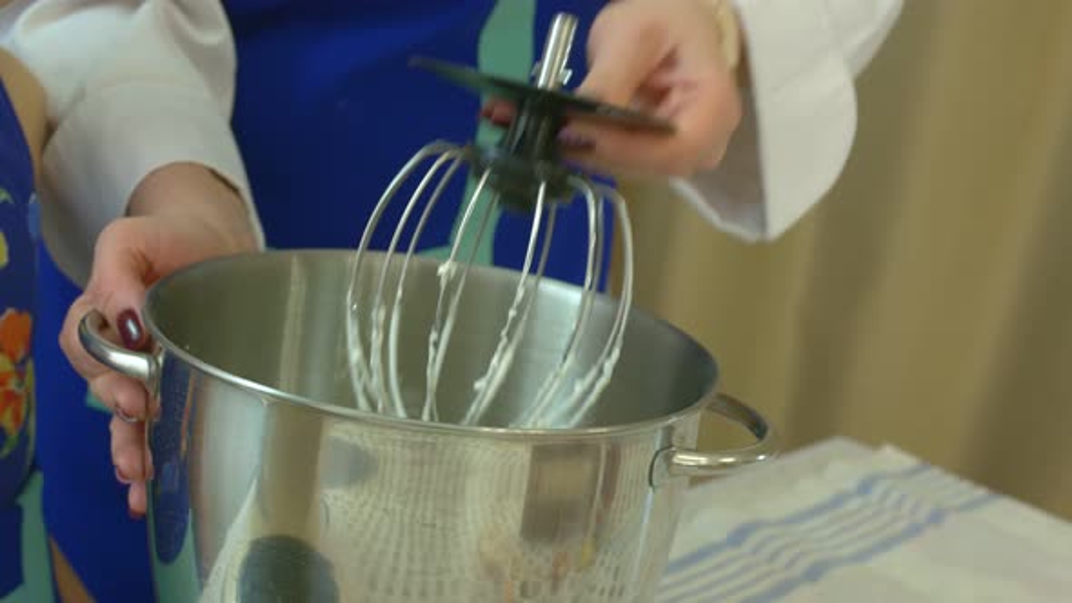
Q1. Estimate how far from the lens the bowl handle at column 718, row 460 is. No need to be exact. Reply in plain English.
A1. The bowl handle at column 718, row 460 lies at roughly 665 mm from the camera.

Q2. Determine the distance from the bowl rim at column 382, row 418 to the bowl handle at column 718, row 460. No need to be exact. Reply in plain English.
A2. The 3D distance between the bowl rim at column 382, row 418 and the bowl handle at column 718, row 460 comes to 146 mm.

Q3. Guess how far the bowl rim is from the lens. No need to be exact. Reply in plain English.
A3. The camera is separated from the bowl rim by 590 mm.

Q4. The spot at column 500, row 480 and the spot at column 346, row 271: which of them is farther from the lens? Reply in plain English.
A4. Between the spot at column 500, row 480 and the spot at column 346, row 271, the greater distance from the camera belongs to the spot at column 346, row 271.

